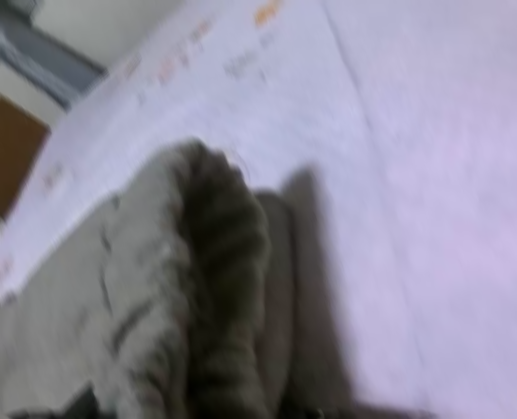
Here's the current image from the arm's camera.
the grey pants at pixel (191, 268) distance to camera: 13 cm
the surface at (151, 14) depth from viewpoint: 148 cm
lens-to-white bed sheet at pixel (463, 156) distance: 14 cm
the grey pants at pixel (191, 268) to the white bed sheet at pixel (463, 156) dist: 10 cm
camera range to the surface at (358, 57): 23 cm
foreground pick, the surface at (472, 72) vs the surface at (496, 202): the surface at (496, 202)
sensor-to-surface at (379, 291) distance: 13 cm
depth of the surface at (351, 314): 13 cm
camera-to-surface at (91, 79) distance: 159 cm
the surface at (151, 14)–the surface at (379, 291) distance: 160 cm
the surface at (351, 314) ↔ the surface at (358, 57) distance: 15 cm
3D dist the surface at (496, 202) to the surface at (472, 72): 7 cm
